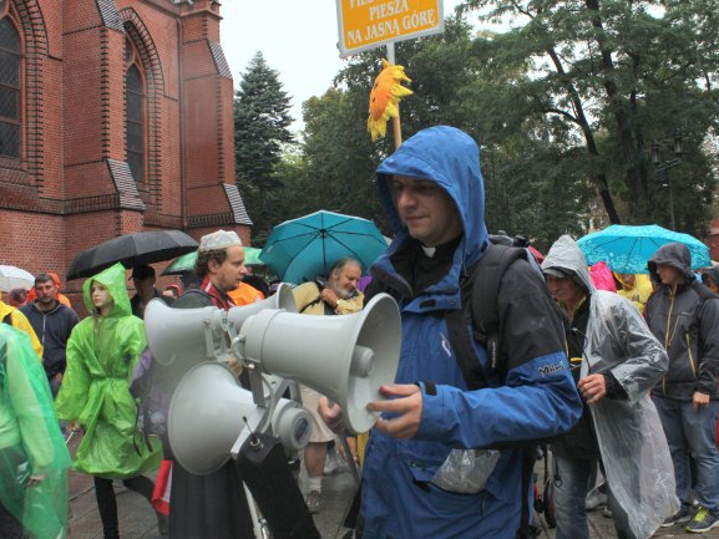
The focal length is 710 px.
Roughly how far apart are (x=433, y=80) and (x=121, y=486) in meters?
30.3

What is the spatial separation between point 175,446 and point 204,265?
2780mm

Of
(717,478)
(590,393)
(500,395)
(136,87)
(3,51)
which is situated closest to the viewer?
(500,395)

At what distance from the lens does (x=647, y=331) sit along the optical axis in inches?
151

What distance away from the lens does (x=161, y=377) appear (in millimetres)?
2284

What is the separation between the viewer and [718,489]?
5.02 meters

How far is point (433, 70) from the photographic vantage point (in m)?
34.0

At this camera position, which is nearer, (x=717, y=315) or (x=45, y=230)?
(x=717, y=315)

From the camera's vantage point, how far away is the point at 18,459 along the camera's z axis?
3.55 meters

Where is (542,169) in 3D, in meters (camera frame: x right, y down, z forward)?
(5.88, -3.20, 22.63)

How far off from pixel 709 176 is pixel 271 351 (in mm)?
27596

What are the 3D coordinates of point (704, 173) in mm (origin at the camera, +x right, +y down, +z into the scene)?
(12101, -3363, 24696)

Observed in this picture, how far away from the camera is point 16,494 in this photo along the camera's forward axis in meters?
3.53

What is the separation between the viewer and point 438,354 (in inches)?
72.6

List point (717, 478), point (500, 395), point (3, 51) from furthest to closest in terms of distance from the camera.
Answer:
point (3, 51) > point (717, 478) > point (500, 395)

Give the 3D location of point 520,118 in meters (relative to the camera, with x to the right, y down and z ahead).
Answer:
(5.11, -4.79, 22.43)

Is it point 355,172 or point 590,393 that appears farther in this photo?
point 355,172

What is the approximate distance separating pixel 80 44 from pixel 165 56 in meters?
4.29

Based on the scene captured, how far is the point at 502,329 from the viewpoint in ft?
5.80

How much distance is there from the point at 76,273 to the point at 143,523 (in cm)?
400

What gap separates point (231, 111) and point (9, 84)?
8.06 metres

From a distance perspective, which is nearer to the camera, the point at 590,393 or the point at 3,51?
the point at 590,393

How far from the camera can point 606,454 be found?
3695 millimetres
